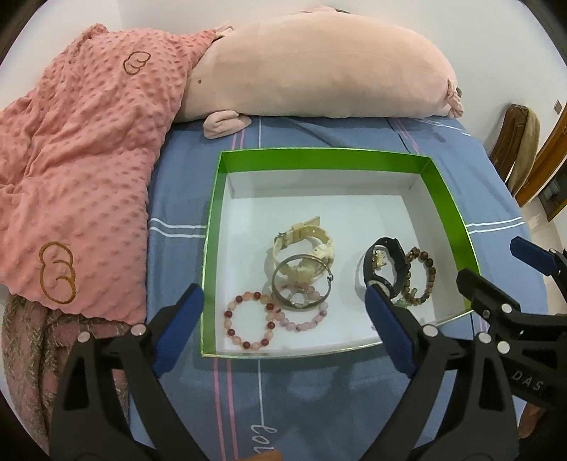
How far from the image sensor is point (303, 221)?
0.269 meters

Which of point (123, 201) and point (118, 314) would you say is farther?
point (123, 201)

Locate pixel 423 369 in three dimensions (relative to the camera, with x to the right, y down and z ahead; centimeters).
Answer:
(4.3, 4.4, 4.6)

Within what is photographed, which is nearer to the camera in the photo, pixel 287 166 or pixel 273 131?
pixel 287 166

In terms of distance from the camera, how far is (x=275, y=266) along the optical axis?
237 millimetres

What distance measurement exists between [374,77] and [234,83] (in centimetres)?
24.5

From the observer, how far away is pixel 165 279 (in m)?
0.228

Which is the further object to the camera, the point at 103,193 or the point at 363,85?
the point at 363,85

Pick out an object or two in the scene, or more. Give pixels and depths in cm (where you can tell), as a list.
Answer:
- pink-and-red bead bracelet (248, 319)
- cream watch (305, 245): 25.2 cm
- coral-pink blanket (82, 170)
- green-walled cardboard box (321, 156): 24.0 cm
- pale pink plush pillow (319, 75): 29.6 cm

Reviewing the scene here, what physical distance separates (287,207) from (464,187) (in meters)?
0.357

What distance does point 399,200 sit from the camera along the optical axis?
0.287 m

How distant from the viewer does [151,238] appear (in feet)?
0.786

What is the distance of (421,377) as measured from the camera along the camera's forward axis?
0.043 m

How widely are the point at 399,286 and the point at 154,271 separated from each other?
0.283 metres

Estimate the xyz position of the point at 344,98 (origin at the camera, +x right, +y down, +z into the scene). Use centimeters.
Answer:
(10.6, -22.4, 32.5)

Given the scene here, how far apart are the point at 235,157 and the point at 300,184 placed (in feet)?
0.304

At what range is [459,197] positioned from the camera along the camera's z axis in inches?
11.88

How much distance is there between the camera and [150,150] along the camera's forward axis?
0.281 m
